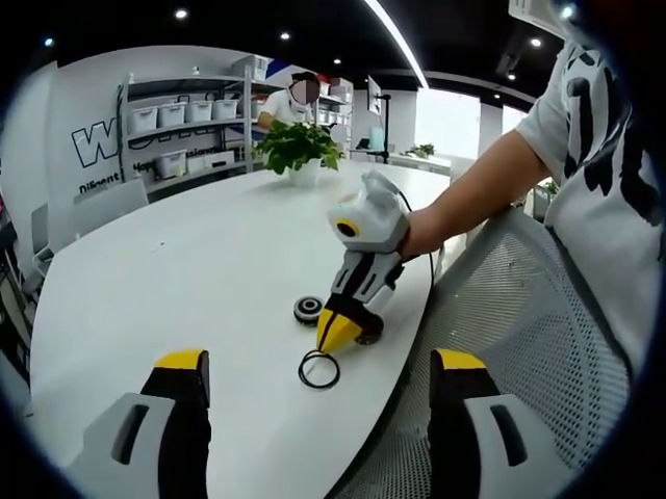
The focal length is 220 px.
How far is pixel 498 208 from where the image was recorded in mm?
240

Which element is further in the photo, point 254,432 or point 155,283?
point 155,283

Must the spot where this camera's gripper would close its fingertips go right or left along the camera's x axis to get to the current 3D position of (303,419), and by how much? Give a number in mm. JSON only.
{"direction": "left", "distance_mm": 28}

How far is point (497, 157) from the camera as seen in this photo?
0.211 meters

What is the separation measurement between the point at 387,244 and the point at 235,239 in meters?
0.386

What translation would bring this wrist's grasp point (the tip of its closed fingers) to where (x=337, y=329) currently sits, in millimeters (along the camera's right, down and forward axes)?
(5, 20, 104)

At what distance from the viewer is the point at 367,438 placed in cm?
15.4

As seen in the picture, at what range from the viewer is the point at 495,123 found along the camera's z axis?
332.4cm

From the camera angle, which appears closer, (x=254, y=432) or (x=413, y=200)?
(x=254, y=432)

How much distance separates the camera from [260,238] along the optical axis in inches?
19.44

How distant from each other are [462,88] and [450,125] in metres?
1.101

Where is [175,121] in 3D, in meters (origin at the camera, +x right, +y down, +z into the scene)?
(-1.498, -1.290, 1.471)

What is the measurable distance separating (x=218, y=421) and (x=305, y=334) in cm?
15.4

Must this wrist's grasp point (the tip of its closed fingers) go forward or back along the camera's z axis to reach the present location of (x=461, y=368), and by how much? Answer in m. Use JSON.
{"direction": "back", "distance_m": 0.037}

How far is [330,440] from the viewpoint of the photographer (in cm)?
14.8

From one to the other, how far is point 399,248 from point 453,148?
17.684 ft

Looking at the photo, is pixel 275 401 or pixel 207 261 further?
pixel 207 261

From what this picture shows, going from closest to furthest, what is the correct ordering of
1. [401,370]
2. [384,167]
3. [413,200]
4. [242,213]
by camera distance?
1. [401,370]
2. [242,213]
3. [413,200]
4. [384,167]

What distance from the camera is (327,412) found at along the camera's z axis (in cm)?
17.5

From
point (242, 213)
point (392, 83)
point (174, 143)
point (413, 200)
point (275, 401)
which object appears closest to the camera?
point (275, 401)

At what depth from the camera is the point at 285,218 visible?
0.601m

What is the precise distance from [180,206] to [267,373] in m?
0.829

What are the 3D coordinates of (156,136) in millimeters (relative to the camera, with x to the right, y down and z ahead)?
(-1958, -1325, 1665)

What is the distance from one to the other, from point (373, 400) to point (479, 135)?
18.601 feet

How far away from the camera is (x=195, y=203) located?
77.1 cm

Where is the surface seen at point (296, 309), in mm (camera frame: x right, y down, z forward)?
(-43, 73, 277)

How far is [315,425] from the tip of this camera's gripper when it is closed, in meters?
0.116
